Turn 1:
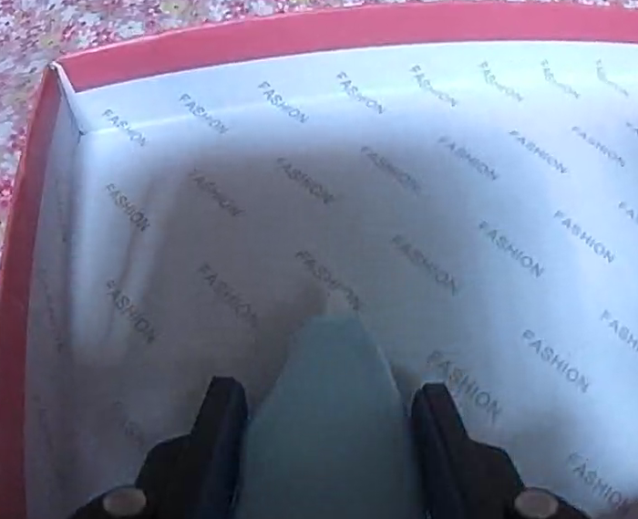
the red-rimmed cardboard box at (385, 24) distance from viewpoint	17.4 centimetres
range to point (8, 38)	24.7 centimetres
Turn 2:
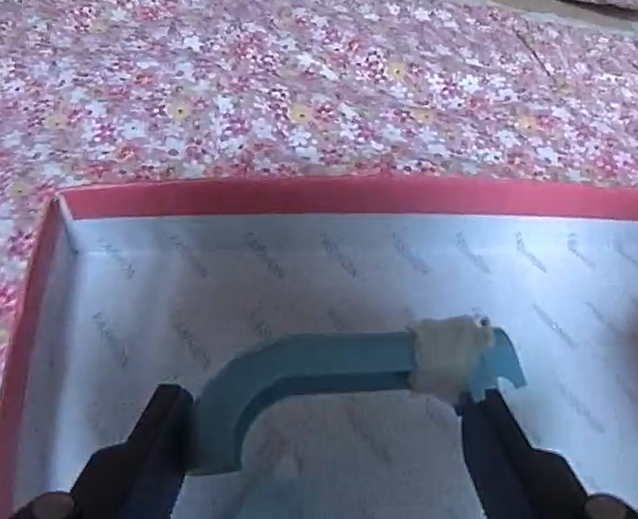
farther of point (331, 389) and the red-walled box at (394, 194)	the red-walled box at (394, 194)
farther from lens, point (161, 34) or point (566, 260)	point (161, 34)
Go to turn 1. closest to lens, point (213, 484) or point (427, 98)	point (213, 484)
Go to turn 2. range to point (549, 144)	29.8 centimetres
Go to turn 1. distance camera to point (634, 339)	14.1 centimetres
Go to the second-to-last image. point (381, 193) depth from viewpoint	16.5 centimetres
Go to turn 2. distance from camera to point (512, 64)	38.7 centimetres
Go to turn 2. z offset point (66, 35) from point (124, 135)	6.6 centimetres
